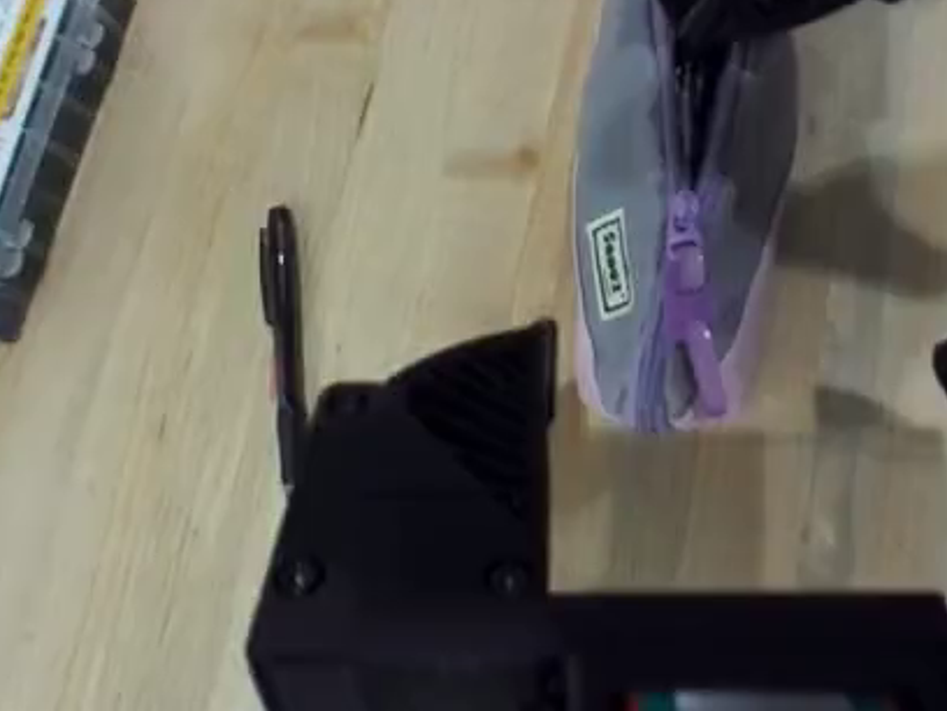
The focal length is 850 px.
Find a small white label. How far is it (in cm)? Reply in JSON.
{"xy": [606, 226], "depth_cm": 32.4}
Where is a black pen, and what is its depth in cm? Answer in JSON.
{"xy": [277, 235], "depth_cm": 39.2}
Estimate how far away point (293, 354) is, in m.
0.38
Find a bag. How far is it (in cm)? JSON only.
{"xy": [685, 119], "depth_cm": 29.2}
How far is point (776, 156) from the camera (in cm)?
33.7
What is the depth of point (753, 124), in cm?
31.1
